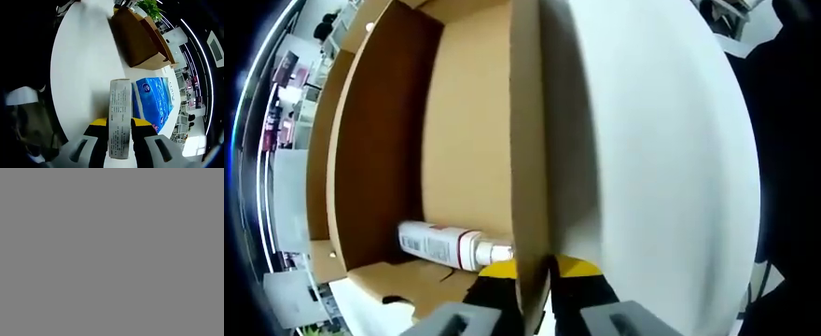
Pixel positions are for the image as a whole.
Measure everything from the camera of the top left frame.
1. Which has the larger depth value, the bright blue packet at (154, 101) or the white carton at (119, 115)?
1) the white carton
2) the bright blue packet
2) the bright blue packet
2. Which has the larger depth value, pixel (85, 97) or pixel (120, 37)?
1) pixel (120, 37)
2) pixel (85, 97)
1) pixel (120, 37)
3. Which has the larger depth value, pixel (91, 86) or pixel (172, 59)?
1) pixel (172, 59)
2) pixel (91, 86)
1) pixel (172, 59)
